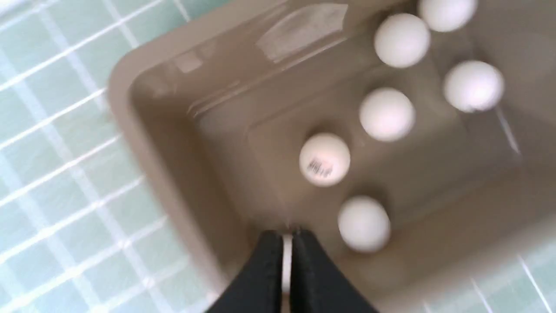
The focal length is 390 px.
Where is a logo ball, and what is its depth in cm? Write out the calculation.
Position in the image: (325, 158)
Opposite edges: (324, 133), (324, 186)
Apparent size = 186 - 133 = 53 px
Real size ≈ 4.2 cm
Distance = focal length · real size / apparent size = 390 · 4.2 / 53 = 30.9 cm
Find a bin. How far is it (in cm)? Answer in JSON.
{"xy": [126, 100], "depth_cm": 22.9}
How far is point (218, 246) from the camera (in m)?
0.25
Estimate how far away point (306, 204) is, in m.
0.34
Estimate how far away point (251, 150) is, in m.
0.33
